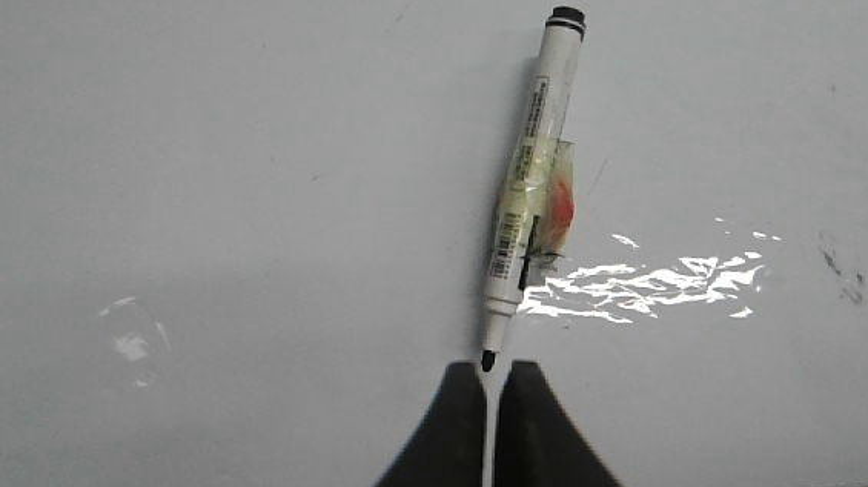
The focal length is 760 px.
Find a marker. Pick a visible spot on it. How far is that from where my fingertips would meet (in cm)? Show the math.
Where the fingertips would meet: pixel (489, 416), depth ≈ 11.6 cm
Marker: pixel (524, 200), depth ≈ 27.2 cm
Ahead = object depth − fingertip depth = 27.2 − 11.6 = 15.6 cm
Right of the fingertips ≈ 1.2 cm
Down from the fingertips ≈ -3.3 cm
Straight-line distance = √(ahead² + right² + down²) = √(15.6² + 1.2² + (-3.3)²) = 16.0 cm
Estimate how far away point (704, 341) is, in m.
0.30
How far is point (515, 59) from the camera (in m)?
0.30
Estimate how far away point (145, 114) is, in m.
0.29
